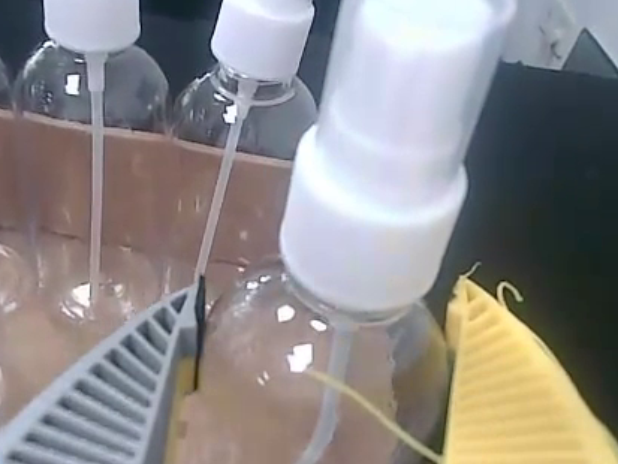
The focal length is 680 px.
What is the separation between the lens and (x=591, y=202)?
36.2cm

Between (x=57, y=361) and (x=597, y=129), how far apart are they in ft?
1.121

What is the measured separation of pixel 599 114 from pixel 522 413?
386 mm

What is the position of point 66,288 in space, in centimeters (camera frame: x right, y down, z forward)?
(-8.7, 2.0, 24.3)

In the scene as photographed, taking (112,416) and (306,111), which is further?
(306,111)

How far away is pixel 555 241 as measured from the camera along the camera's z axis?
0.332m

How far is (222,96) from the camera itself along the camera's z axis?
17.9cm

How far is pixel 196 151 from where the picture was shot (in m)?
0.202

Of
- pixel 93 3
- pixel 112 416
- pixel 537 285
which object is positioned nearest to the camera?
pixel 112 416

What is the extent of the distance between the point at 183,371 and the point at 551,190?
0.295 metres

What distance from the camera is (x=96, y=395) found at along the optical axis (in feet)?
0.323

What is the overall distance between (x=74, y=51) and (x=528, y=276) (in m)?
0.221

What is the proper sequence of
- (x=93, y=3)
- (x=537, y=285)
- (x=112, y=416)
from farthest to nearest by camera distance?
1. (x=537, y=285)
2. (x=93, y=3)
3. (x=112, y=416)

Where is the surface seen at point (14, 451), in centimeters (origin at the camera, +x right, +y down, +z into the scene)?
(-3.7, 2.7, 8.6)

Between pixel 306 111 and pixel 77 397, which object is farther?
pixel 306 111

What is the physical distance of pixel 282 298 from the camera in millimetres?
114

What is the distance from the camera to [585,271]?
319mm

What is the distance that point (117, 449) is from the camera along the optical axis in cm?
9.0

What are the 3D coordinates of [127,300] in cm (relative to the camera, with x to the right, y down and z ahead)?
(-6.5, 2.4, 24.6)

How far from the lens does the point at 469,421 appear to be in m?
0.096

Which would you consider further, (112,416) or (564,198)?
(564,198)

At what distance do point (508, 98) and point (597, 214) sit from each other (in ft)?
0.361
